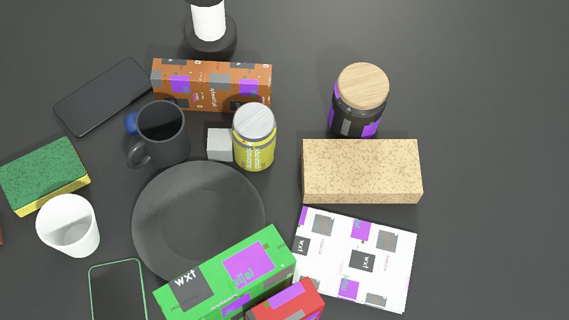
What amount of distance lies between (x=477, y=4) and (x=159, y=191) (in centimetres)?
65.9

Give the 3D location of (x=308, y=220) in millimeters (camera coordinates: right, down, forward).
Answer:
(35, 89, 937)

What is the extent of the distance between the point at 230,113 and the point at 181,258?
0.828ft

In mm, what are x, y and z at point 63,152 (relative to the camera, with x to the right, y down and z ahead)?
(-332, -12, 947)

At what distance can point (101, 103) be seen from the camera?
101.5cm

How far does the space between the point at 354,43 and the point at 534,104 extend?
1.049 feet

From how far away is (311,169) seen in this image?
94.2 centimetres

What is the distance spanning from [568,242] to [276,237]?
496 millimetres

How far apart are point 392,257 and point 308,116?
0.879 ft

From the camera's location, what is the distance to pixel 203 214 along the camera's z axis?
0.946 meters

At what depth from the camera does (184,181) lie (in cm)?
96.1

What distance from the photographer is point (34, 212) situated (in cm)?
94.1

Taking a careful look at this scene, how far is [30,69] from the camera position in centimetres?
104.7

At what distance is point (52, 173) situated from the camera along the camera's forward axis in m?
0.932

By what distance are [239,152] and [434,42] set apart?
0.417m

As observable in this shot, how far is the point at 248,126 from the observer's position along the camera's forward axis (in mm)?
887

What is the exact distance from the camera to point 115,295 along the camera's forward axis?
88.5 centimetres

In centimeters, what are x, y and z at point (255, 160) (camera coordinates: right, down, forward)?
(-4.3, 0.1, 94.2)
